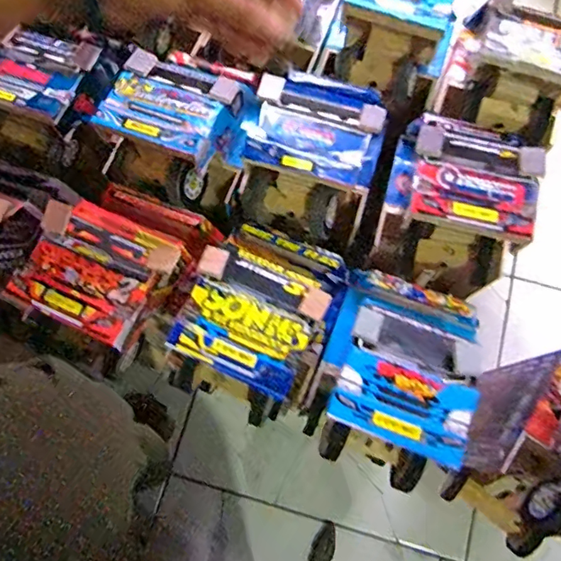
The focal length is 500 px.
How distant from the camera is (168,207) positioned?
1.523 feet

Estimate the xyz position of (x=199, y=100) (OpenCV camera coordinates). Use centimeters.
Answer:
(-7.2, -16.1, 44.3)

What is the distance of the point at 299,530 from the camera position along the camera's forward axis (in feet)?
2.094

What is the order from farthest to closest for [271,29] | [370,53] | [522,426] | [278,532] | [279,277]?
[278,532], [370,53], [522,426], [279,277], [271,29]

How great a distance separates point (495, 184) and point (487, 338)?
0.382 m

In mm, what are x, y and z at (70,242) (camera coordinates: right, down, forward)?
(-169, -31, 399)

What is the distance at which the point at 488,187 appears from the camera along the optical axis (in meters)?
0.415

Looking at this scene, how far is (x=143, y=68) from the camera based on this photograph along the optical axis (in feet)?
1.492

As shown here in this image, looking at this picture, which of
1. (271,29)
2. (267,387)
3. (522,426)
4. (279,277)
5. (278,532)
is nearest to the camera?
(271,29)

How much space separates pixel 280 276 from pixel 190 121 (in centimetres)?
15.7

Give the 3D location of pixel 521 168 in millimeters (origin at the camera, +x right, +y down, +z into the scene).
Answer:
(203, -95, 419)

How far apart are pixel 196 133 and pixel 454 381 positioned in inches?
11.48

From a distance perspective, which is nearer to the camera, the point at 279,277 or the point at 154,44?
the point at 279,277

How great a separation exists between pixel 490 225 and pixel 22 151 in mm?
425

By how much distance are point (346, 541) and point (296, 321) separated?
15.51 inches

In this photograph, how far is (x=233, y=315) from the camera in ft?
1.279

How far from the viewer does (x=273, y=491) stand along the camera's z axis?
652 millimetres

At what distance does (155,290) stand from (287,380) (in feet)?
0.436

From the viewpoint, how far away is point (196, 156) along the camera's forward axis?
1.405 ft

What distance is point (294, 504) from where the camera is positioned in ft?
2.125

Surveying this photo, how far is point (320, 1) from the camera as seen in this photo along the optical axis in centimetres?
56.3

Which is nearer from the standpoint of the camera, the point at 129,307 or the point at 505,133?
the point at 129,307

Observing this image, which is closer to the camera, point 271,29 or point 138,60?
point 271,29
